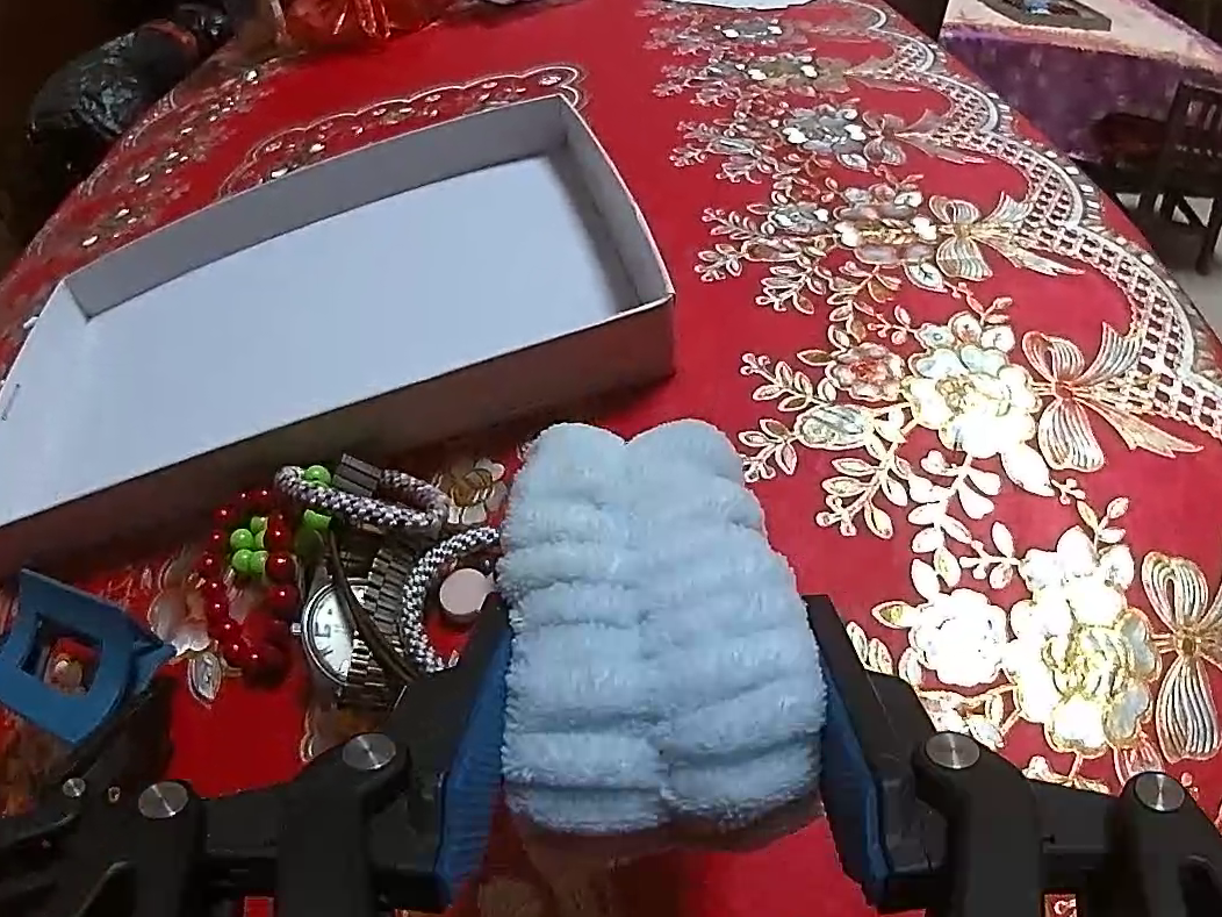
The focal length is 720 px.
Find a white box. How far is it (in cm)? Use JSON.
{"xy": [461, 276], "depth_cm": 31.3}
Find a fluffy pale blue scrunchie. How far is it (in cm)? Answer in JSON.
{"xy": [668, 690], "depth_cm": 9.4}
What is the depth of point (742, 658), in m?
0.095
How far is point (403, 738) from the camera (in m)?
0.078
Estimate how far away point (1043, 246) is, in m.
0.289
